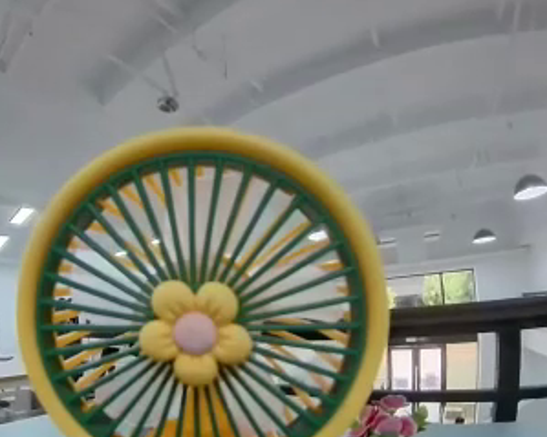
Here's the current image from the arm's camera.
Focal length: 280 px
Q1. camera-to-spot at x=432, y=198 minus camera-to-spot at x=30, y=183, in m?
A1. by 3.94 metres

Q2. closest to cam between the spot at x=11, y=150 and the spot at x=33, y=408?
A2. The nearer one is the spot at x=33, y=408.

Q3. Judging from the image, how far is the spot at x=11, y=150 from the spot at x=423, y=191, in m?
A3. 6.66 metres

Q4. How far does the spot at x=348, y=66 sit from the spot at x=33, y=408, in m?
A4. I'd say 4.06 metres.

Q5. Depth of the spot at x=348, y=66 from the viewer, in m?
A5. It's about 3.19 metres away.

